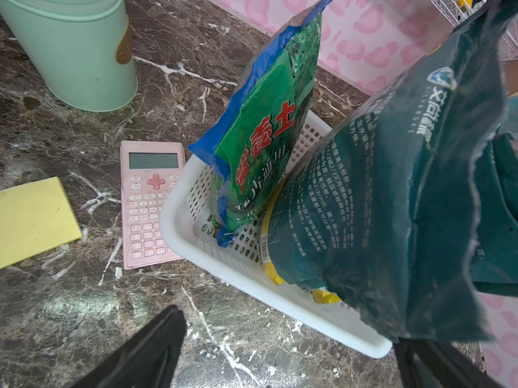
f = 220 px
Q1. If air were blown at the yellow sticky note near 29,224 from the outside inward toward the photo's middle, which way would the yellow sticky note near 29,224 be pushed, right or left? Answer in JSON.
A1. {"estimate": "right"}

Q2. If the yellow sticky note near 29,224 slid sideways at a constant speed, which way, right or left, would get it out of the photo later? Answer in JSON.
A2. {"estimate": "right"}

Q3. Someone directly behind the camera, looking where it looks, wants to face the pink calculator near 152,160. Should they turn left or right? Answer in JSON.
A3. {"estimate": "left"}

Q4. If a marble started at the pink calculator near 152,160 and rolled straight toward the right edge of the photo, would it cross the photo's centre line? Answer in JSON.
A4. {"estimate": "yes"}

